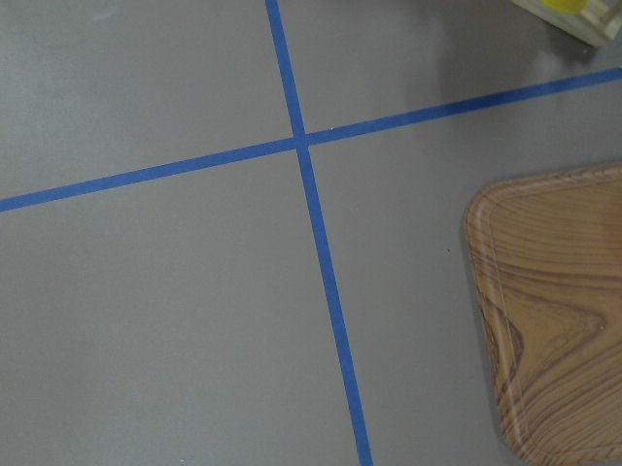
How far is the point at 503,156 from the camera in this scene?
14.23 inches

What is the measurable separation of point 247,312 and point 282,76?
195mm

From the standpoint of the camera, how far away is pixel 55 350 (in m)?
0.366

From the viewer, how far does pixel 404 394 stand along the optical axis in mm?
353

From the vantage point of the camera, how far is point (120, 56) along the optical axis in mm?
379

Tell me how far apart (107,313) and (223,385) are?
0.365ft

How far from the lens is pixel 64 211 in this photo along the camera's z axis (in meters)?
0.373

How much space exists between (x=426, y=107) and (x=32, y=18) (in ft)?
1.123

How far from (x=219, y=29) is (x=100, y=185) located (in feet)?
0.536

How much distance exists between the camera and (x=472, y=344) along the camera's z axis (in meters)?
0.354

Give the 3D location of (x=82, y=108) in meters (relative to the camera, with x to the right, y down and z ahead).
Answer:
(-0.192, -0.106, 0.378)

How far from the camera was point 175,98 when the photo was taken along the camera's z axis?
0.375 metres

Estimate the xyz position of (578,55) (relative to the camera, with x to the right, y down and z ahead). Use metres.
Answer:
(0.216, -0.145, 0.363)

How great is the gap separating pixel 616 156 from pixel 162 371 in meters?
0.401

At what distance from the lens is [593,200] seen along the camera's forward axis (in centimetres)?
34.4

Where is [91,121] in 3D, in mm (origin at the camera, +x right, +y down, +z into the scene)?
(-183, -95, 377)

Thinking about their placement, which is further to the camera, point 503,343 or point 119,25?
point 119,25

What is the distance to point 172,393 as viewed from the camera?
1.183 feet

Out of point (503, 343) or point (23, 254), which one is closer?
point (503, 343)

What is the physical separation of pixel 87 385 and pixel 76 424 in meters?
0.032
